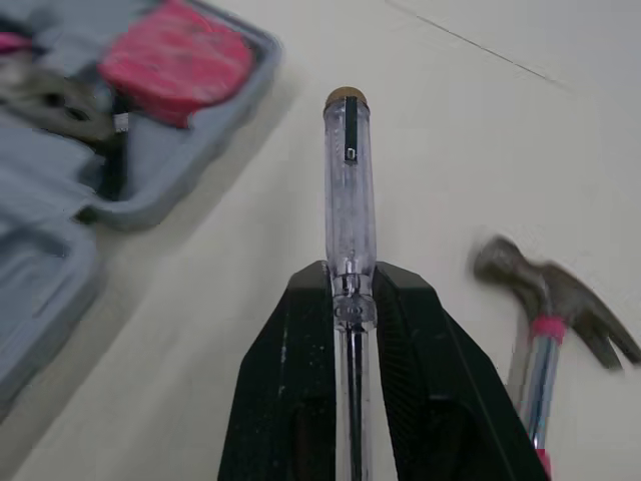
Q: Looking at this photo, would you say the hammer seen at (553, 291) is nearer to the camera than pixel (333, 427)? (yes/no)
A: No.
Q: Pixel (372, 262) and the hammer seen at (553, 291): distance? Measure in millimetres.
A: Approx. 100 mm.
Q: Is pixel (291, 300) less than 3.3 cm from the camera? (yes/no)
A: No.
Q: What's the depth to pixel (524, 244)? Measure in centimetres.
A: Approx. 18.1 cm.
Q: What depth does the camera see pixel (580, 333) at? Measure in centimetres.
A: Approx. 16.0 cm.
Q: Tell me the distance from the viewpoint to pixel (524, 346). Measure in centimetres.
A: Approx. 15.8 cm.
